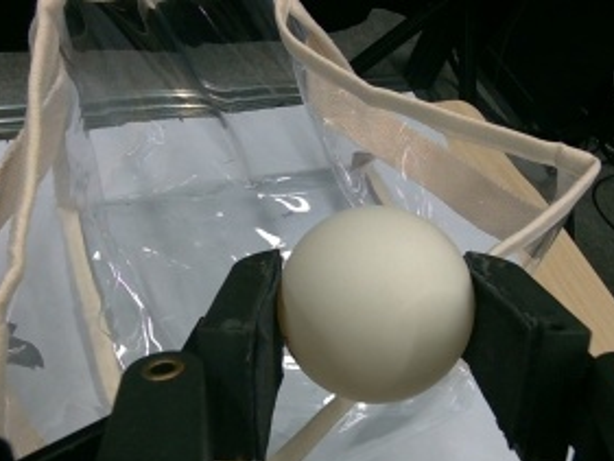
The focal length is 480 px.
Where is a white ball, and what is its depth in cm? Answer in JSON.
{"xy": [376, 300], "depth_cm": 8.1}
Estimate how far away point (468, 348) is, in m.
0.092
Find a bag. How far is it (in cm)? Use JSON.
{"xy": [210, 134], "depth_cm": 39.5}
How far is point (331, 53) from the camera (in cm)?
26.7
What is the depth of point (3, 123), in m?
1.066
